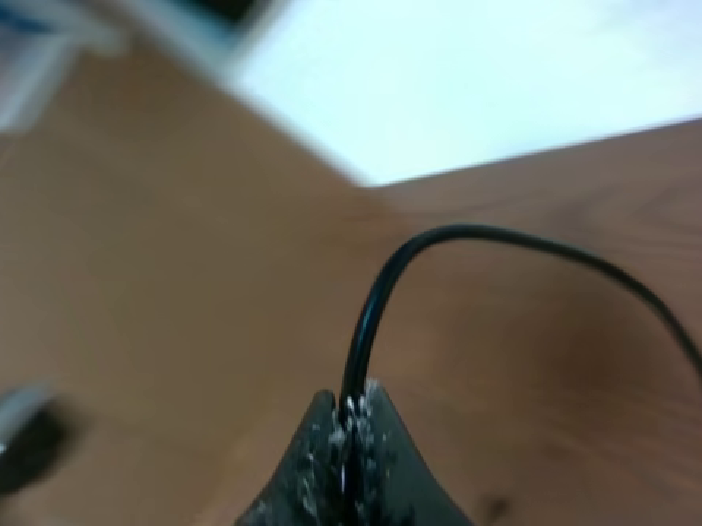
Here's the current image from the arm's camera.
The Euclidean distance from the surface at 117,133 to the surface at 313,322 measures 18.6in.
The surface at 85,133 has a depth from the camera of 29.3in.
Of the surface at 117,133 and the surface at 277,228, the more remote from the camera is the surface at 277,228.
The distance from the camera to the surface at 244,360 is 34.9in.
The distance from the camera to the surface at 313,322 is 35.7in.
